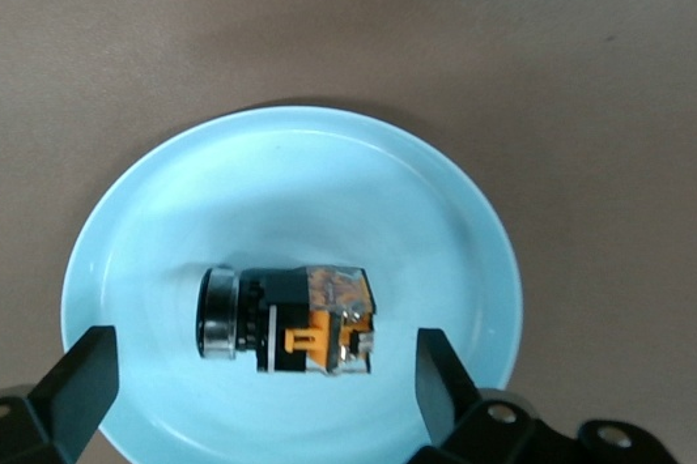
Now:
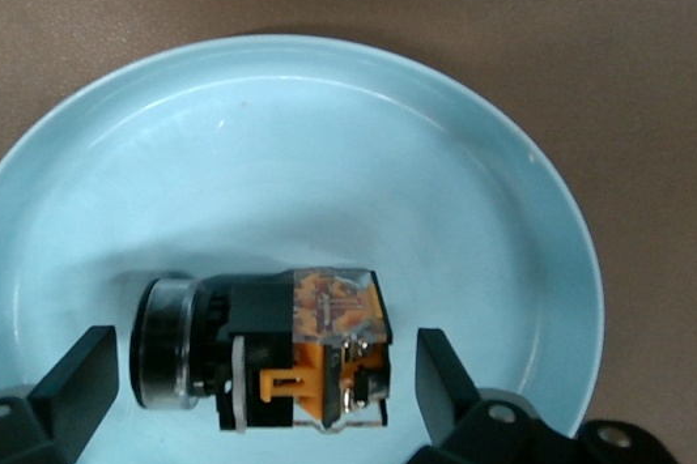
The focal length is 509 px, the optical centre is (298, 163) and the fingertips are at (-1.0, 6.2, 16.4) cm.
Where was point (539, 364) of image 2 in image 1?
[478, 339]
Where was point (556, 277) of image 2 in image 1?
[489, 278]
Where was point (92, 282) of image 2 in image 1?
[160, 271]
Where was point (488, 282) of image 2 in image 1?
[442, 280]
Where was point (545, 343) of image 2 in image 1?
[483, 323]
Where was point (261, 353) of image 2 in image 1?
[288, 317]
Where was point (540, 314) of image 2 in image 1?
[479, 304]
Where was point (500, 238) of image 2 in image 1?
[452, 249]
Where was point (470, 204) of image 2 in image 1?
[432, 224]
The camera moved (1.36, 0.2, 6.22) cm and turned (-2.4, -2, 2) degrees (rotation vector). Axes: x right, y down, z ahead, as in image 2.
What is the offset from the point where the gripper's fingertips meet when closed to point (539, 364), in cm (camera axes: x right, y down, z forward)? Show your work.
In image 1: (478, 339)
Lens distortion: small
Without the rotation = (478, 339) rotated by (2.4, 2, -2) degrees = (501, 311)
Shift in y = 311 - 364 = -53 px
Pixels from centre = 311 - 163 = 148 px
Depth = (focal length * move down - pixels from centre * move ahead) / shift = (509 * 0.2 - 148 * 6.22) / (-53) = (101.8 - 920.56) / (-53) = -818.76 / (-53) = 15.4 cm
Right of the camera = (x - centre x) * depth / focal length = (539 - 298) * 15.4 / 509 = 7.3 cm
Down from the camera = (y - centre y) * depth / focal length = (364 - 163) * 15.4 / 509 = 6.1 cm
From the fingertips = (right, down, depth) - fingertips = (7.3, 6.1, 15.4) - (-1.0, 6.2, 16.4) = (8.3, -0.1, -1.0) cm
Is that point where the fingertips would close? no
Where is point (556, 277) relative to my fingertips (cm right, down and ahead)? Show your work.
In image 1: (489, 278)
Lens distortion: small
Without the rotation = (489, 278) rotated by (2.4, 2, -2) degrees = (511, 250)
Shift in x = 511 - 556 = -45 px
Pixels from centre = 511 - 298 = 213 px
Depth = (focal length * move right - pixels from centre * move ahead) / shift = (509 * 1.36 - 213 * 6.22) / (-45) = (692.24 - 1324.86) / (-45) = -632.62 / (-45) = 14.1 cm
Right of the camera = (x - centre x) * depth / focal length = (556 - 298) * 14.1 / 509 = 7.1 cm
Down from the camera = (y - centre y) * depth / focal length = (277 - 163) * 14.1 / 509 = 3.2 cm
From the fingertips = (right, down, depth) - fingertips = (7.1, 3.2, 14.1) - (-1.0, 6.2, 16.4) = (8.1, -3.0, -2.3) cm
Is that point where the fingertips would close? no
